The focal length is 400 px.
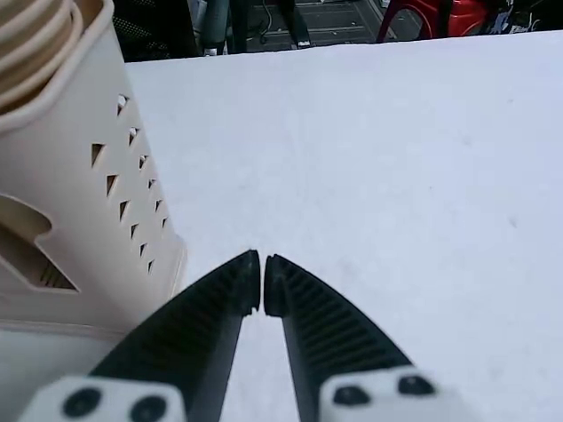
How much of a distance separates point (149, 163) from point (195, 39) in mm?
505

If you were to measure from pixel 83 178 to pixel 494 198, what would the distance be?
265mm

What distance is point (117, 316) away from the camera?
0.20 m

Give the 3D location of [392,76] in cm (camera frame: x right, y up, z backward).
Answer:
(10.3, 12.4, -37.0)

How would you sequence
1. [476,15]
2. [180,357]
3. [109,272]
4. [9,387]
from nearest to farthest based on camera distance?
[180,357]
[109,272]
[9,387]
[476,15]

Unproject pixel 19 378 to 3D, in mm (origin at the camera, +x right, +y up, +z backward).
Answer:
(-138, -88, -213)

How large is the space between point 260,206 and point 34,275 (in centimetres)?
14.2

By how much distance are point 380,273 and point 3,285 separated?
0.653 ft

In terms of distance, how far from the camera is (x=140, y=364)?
8.5 cm

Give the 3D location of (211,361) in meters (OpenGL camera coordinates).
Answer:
(-0.015, -0.033, -0.088)

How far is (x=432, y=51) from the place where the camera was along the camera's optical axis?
15.51 inches

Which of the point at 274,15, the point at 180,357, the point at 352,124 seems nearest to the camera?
the point at 180,357

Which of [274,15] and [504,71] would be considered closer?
[504,71]

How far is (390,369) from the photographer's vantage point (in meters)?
0.08

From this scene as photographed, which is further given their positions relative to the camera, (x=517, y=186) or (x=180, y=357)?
(x=517, y=186)

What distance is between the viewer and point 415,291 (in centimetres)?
24.2

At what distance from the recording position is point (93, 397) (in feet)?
0.24

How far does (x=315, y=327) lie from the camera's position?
0.328 feet

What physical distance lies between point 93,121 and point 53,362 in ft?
0.50

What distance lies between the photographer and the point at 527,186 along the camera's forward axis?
0.958 ft

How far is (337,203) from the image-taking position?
0.28 metres

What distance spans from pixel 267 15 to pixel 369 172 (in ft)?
5.53

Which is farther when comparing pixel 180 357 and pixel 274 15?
pixel 274 15
